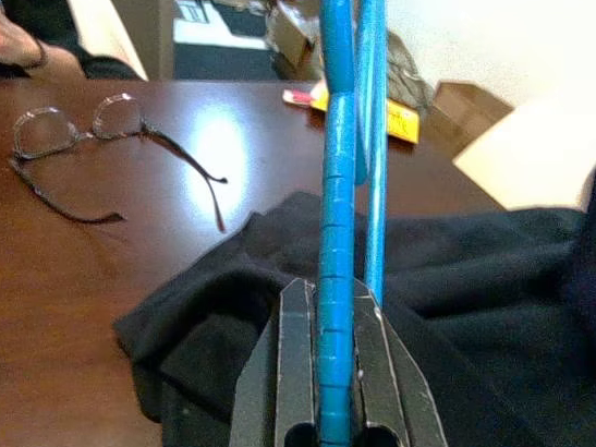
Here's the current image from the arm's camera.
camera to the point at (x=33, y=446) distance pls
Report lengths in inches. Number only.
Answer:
7.9
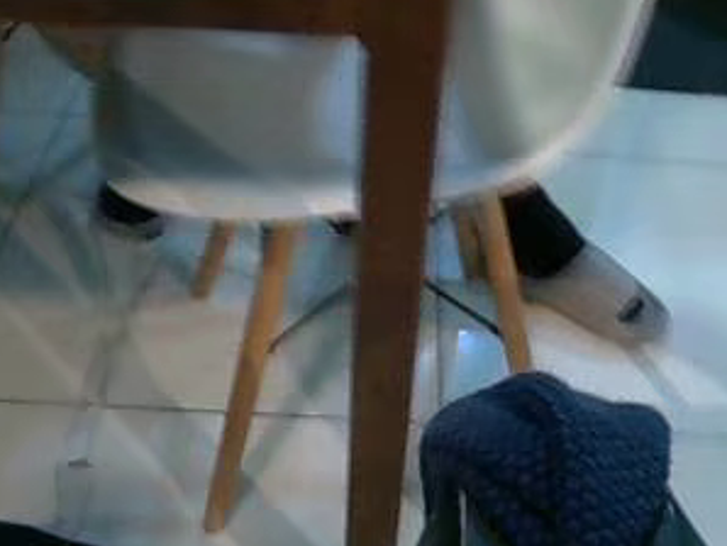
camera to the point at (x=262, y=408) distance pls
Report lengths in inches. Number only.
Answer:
43.2
